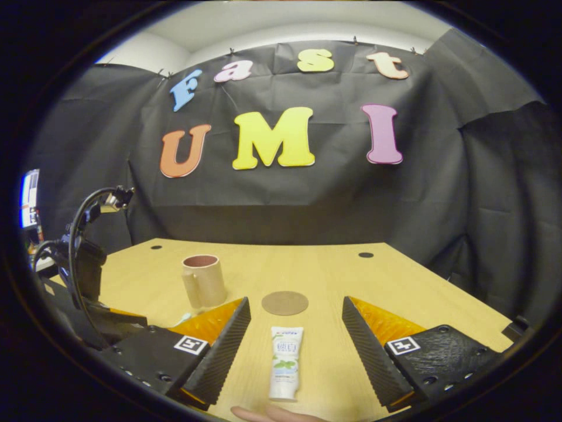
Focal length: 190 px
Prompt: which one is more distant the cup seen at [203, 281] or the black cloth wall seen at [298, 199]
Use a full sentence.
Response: Looking at the cup seen at [203, 281] and the black cloth wall seen at [298, 199], the one further back is the black cloth wall.

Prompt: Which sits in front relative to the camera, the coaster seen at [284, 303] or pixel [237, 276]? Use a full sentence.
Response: When the coaster seen at [284, 303] and pixel [237, 276] are compared by distance to the camera, the closer is the coaster seen at [284, 303].

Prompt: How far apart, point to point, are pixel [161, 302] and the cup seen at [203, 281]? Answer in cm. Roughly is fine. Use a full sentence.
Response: Going straight from pixel [161, 302] to the cup seen at [203, 281] covers 14 cm.

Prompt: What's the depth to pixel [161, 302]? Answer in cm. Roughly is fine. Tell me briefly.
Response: The camera is separated from pixel [161, 302] by 28 cm.

